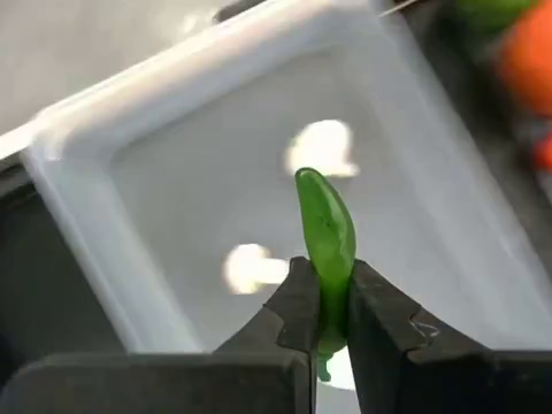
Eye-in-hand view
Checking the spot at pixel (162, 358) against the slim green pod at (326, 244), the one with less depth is the spot at pixel (162, 358).
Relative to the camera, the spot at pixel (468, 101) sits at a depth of 25.1 cm.
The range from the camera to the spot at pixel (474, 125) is 25.0 cm.
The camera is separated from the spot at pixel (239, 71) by 22.2 cm.
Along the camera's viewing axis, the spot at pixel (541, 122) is 23.9 cm out.
